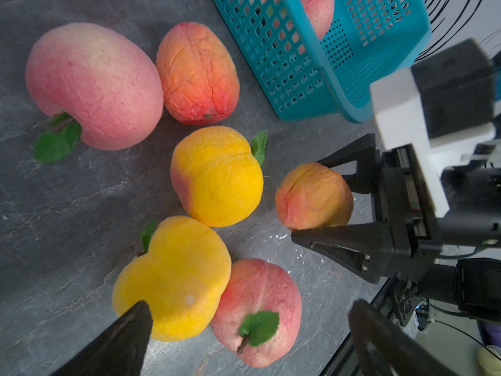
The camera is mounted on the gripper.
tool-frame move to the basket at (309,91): 60mm to the right, 75mm up, 168mm forward
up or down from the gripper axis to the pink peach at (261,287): down
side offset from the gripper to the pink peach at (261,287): 9mm to the right
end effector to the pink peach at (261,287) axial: 52mm
